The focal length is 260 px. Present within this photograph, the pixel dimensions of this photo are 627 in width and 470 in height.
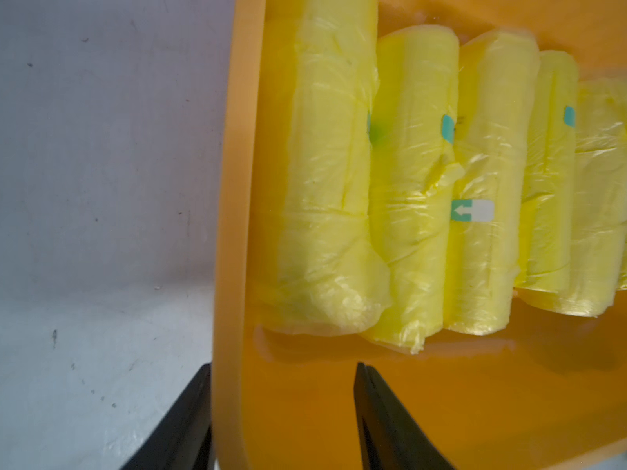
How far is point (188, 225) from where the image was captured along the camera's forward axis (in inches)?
4.94

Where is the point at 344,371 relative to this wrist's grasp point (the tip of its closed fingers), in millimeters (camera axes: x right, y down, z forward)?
(23, 25, 61)

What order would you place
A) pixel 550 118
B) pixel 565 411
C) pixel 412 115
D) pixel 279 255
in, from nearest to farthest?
pixel 279 255 → pixel 412 115 → pixel 550 118 → pixel 565 411

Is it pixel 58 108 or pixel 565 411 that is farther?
pixel 565 411

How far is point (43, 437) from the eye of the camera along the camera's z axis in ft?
0.350

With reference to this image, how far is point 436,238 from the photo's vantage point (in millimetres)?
117

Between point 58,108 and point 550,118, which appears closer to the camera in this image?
point 58,108

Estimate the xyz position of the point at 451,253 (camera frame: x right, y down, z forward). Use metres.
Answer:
(0.067, 0.008, 0.133)

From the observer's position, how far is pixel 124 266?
116mm

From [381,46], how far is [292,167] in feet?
0.241

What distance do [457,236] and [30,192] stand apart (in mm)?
189

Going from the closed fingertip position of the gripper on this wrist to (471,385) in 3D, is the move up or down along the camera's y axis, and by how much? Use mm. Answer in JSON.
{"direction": "down", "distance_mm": 40}

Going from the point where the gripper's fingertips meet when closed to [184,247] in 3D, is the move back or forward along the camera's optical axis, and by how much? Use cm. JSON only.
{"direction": "forward", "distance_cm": 2.9}

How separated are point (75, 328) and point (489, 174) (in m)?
0.199

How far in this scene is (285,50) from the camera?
3.53 inches

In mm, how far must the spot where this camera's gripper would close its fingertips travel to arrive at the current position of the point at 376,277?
46

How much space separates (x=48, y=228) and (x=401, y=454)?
0.482 feet

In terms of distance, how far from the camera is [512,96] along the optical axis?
0.129 meters

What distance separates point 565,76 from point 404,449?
0.633 ft

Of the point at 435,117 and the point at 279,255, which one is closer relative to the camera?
the point at 279,255

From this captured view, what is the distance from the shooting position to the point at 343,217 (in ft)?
0.320

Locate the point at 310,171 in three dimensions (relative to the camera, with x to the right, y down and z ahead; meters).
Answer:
(-0.001, -0.021, 0.092)

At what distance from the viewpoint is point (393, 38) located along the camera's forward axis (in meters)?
0.117

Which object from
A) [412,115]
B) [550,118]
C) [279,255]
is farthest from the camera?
[550,118]

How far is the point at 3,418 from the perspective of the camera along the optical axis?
0.332 ft

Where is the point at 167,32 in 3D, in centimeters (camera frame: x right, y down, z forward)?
(-6.8, -8.9, 11.8)
